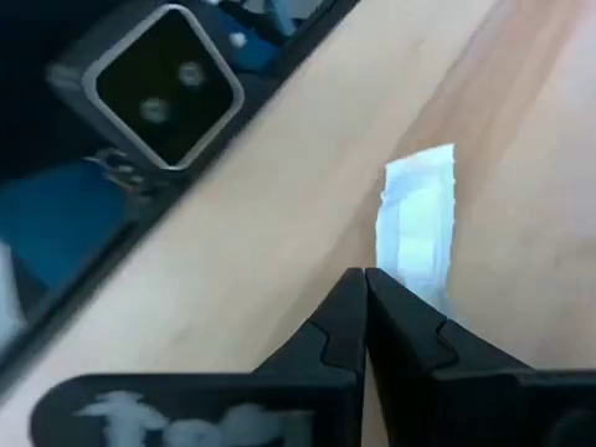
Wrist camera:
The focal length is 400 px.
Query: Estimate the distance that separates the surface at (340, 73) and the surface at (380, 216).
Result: approx 0.070 m
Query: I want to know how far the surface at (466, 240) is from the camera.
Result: 0.094 m or so.
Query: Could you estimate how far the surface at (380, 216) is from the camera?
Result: It's roughly 0.109 m from the lens.
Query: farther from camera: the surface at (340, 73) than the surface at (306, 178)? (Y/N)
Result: Y.
